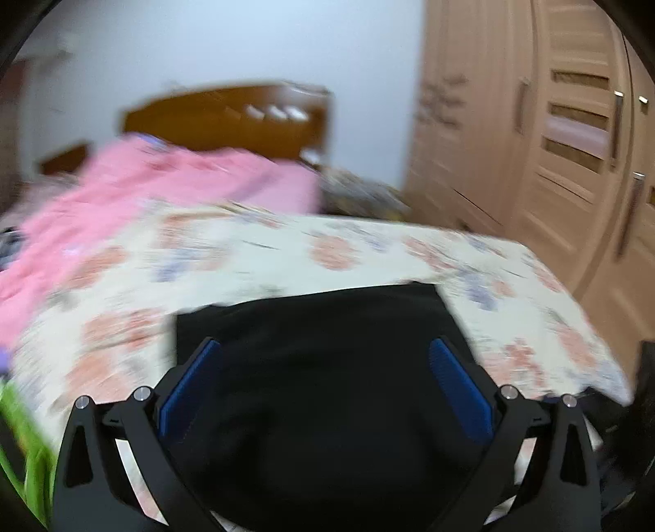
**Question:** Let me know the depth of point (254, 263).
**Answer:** 40.4 centimeters

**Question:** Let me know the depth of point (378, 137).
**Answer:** 164.0 centimeters

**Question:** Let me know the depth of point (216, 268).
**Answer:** 38.6 centimeters

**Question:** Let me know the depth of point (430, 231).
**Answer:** 57.3 centimeters

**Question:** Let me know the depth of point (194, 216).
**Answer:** 54.1 centimeters

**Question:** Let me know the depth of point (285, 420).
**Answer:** 15.7 centimeters

